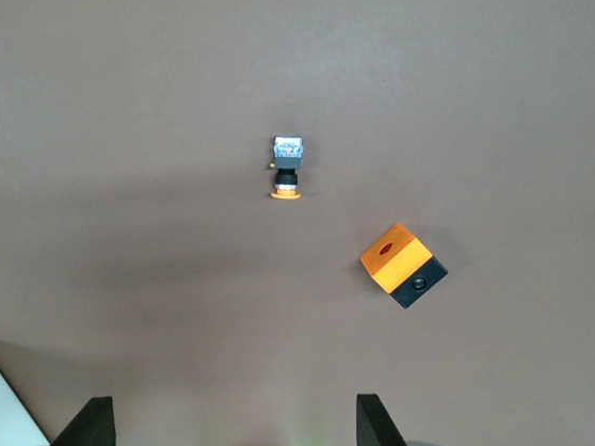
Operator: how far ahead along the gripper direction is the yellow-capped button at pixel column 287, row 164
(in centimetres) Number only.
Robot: 36.3
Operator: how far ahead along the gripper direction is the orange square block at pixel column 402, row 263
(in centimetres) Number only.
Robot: 33.7
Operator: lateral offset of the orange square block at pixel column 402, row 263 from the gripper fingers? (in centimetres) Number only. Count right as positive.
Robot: 18.4
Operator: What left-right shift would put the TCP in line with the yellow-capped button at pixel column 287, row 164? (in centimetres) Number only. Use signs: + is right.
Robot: 4.5
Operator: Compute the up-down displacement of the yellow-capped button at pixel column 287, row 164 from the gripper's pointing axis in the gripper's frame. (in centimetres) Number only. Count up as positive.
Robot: 12.7
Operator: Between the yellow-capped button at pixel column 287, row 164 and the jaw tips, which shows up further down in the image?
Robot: the jaw tips
